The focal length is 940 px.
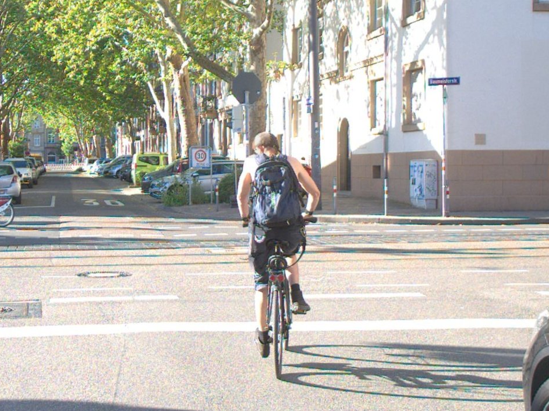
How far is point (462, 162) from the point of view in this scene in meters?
27.2

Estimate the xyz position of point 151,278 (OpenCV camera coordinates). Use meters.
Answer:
(-1.67, 0.94, 12.67)

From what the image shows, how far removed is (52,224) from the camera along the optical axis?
78.7 feet

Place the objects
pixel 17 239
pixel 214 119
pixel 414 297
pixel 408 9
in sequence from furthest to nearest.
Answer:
1. pixel 214 119
2. pixel 408 9
3. pixel 17 239
4. pixel 414 297

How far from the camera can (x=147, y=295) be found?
11127 mm

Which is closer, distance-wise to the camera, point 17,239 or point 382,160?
point 17,239

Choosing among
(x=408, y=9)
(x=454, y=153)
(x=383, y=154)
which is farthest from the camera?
(x=383, y=154)

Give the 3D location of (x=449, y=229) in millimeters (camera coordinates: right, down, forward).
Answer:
(3992, 532, 22240)

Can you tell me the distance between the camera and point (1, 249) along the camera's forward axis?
57.6 ft

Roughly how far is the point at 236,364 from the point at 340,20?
30387 mm

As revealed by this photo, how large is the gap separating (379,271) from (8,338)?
6.63 m

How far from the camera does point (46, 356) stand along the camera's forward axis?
25.0ft

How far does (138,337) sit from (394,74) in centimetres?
2381

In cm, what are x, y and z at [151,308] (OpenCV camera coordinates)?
(-132, 106, 1009)

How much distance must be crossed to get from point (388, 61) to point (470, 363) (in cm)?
2451

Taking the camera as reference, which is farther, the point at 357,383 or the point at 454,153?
the point at 454,153

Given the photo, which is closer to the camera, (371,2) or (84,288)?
(84,288)

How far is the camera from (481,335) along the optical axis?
904 cm

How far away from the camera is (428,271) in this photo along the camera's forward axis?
548 inches

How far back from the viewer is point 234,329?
8.94m

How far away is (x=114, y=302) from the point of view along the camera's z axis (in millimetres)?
10612

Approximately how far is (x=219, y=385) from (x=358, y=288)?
5.30 m

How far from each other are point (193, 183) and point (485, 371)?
27.8 meters
